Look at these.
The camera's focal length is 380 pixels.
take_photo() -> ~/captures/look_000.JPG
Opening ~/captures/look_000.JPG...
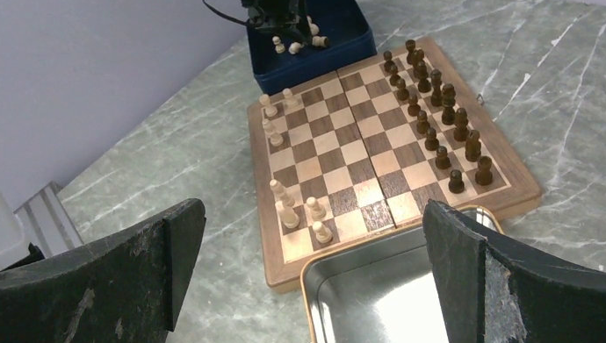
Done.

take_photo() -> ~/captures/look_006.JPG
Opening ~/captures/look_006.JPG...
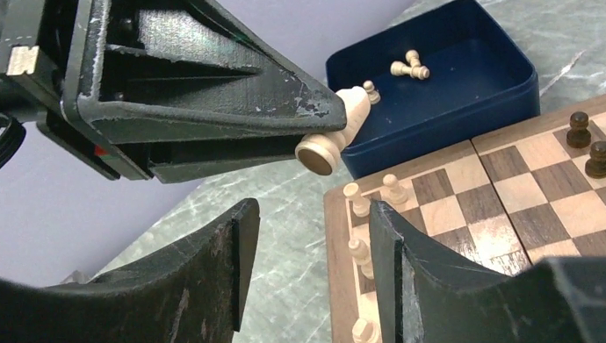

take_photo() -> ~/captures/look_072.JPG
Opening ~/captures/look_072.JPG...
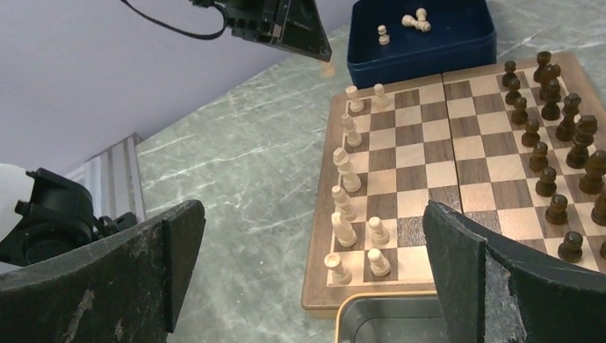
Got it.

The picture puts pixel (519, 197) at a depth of 31.9 cm.
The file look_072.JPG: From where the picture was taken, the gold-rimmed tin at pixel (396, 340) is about 30.6 cm away.
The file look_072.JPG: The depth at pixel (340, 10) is 68.2 cm.
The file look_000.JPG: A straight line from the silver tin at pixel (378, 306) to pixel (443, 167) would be 15.8 cm long.
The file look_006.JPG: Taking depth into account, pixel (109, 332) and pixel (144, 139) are 8.4 cm apart.
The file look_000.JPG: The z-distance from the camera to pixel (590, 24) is 47.4 cm.
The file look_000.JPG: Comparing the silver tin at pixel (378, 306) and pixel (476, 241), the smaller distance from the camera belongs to pixel (476, 241).
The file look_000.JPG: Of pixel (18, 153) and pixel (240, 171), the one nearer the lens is pixel (240, 171).
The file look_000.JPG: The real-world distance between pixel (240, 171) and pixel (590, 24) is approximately 51.2 cm.
